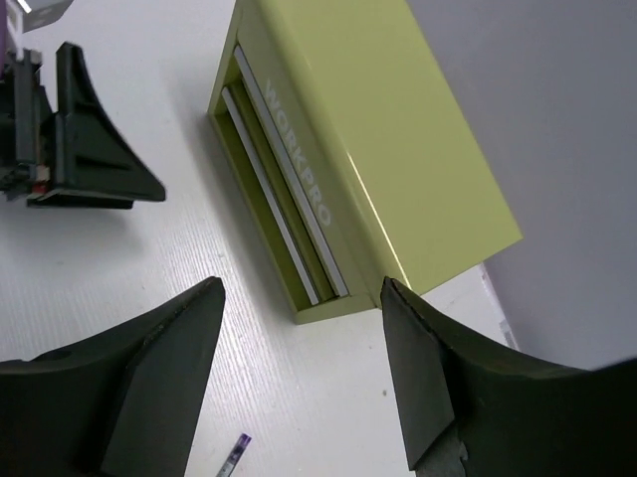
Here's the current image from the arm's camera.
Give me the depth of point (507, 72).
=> 0.485 metres.
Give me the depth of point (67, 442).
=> 0.062 metres.
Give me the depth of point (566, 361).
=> 0.520 metres.
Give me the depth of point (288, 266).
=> 0.439 metres.
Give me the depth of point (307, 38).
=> 0.288 metres.
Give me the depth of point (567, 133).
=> 0.443 metres.
